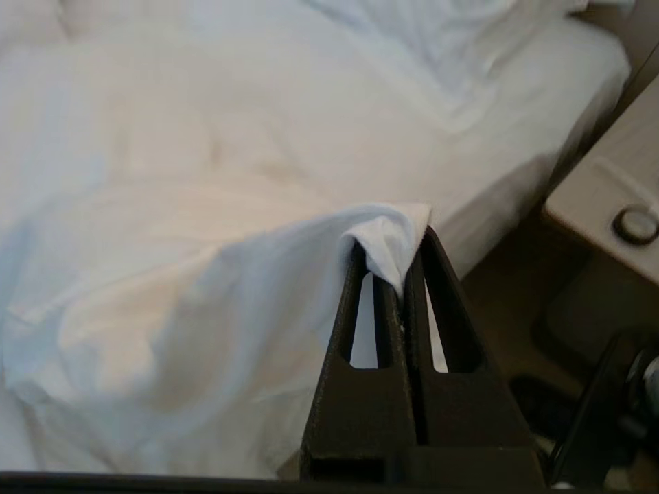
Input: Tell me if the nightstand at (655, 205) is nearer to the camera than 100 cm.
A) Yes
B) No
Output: A)
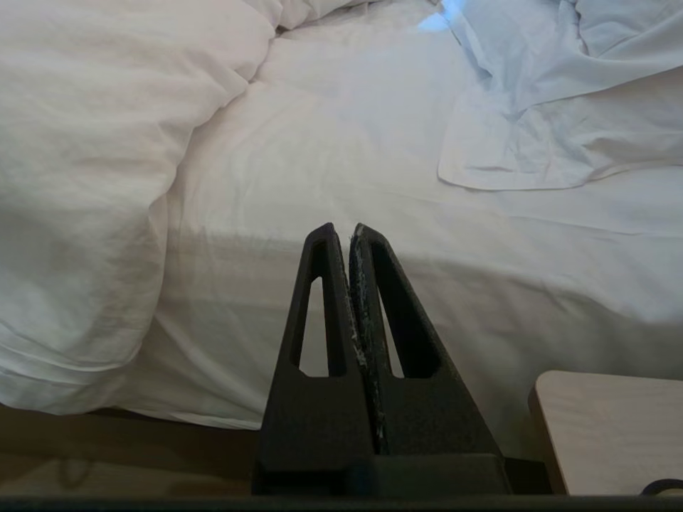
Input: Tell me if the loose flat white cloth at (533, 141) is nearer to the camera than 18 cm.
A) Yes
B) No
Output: B)
